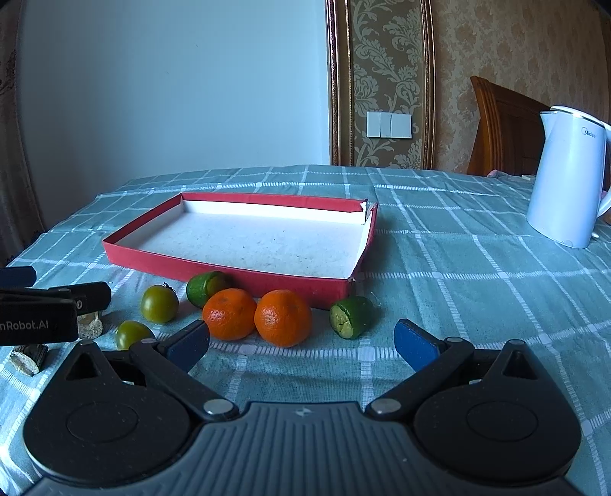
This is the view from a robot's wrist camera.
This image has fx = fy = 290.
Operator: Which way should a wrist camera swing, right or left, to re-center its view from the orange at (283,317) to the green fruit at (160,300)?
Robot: left
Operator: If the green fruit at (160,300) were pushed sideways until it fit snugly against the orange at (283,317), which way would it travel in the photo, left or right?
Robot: right
